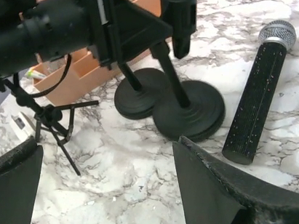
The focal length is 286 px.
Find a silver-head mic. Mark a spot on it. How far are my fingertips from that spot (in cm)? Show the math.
Where the fingertips would meet: pixel (106, 143), depth ≈ 14.9 cm
Silver-head mic: pixel (258, 100), depth ≈ 38.0 cm
Ahead = object depth − fingertip depth = 38.0 − 14.9 = 23.1 cm
Right of the fingertips ≈ 19.4 cm
Down from the fingertips ≈ -2.7 cm
Distance = √(ahead² + right² + down²) = √(23.1² + 19.4² + (-2.7)²) = 30.3 cm
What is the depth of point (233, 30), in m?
0.526
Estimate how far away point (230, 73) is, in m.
0.473
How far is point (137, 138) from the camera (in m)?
0.486
